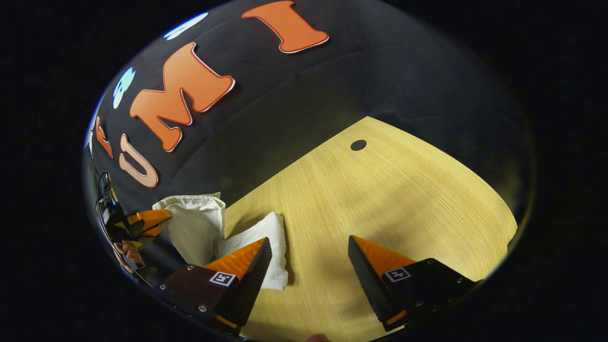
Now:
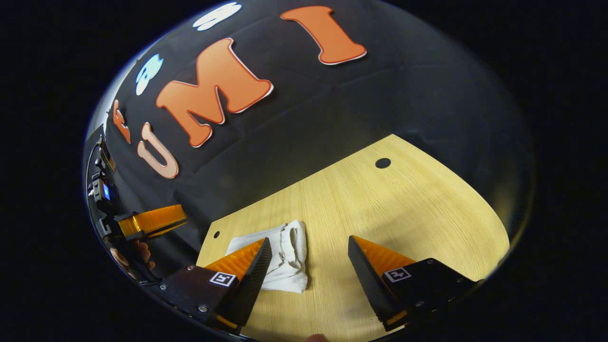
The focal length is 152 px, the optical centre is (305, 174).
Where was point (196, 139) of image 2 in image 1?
[168, 144]
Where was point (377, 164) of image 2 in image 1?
[352, 147]
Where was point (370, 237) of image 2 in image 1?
[352, 224]
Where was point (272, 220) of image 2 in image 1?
[254, 217]
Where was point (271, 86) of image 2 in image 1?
[233, 81]
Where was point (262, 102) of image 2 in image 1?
[226, 98]
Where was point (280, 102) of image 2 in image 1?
[244, 96]
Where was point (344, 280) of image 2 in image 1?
[331, 276]
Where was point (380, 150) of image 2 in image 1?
[355, 133]
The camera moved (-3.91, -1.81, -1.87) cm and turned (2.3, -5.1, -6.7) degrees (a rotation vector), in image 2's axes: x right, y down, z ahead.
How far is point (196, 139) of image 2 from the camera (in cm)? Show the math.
In image 1: (168, 144)
Lens distortion: too large to triangulate
Estimated depth ≈ 42.4 cm
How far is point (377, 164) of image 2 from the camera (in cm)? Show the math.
In image 1: (352, 147)
Lens distortion: too large to triangulate
Estimated depth ≈ 46.5 cm
